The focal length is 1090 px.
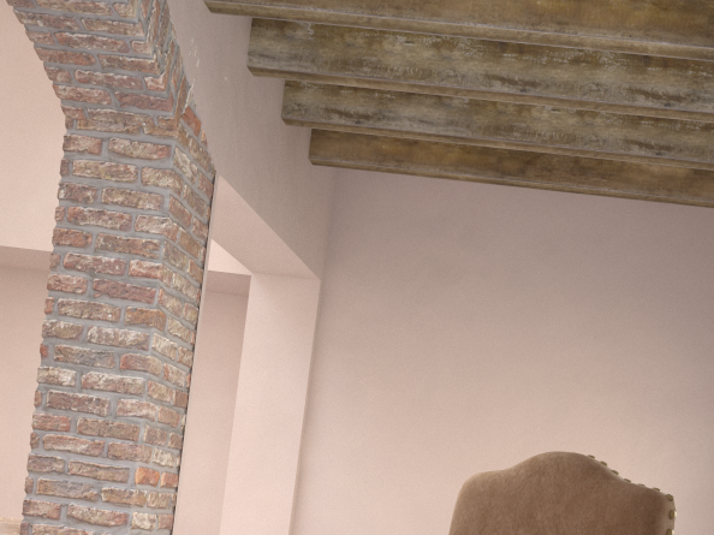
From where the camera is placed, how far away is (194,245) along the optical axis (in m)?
4.21

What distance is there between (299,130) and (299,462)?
5.65ft

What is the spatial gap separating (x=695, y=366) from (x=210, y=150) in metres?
2.87

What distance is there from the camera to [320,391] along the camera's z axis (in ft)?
20.0

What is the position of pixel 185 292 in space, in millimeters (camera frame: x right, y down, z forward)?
(-620, 99, 4152)

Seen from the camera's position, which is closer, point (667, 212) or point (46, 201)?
point (667, 212)

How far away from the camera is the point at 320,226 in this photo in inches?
239

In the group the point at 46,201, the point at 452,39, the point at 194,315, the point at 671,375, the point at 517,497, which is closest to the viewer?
the point at 517,497

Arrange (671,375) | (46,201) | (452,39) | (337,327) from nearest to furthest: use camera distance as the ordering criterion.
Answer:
(452,39), (671,375), (337,327), (46,201)

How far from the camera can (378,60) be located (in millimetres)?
4593

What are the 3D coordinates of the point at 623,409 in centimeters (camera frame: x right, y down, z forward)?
(142, 72, 579)

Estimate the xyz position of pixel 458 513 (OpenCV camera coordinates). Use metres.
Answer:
(0.19, 0.47, 2.09)

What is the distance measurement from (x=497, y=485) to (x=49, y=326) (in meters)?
2.31

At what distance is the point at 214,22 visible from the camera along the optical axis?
14.1 ft

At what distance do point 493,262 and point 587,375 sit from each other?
2.60 feet

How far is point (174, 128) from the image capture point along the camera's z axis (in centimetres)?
400

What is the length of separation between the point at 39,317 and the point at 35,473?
352 cm

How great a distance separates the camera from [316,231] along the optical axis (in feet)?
19.7

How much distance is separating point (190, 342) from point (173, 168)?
25.0 inches

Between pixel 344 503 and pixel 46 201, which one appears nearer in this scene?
pixel 344 503

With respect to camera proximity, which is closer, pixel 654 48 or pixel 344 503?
pixel 654 48

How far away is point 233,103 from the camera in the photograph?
15.0 ft

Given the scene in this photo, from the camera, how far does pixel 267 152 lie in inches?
198
